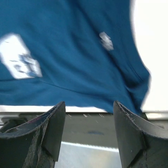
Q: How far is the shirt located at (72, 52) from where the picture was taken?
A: Looks like 0.255 meters.
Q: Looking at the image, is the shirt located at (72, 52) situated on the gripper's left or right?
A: Left!
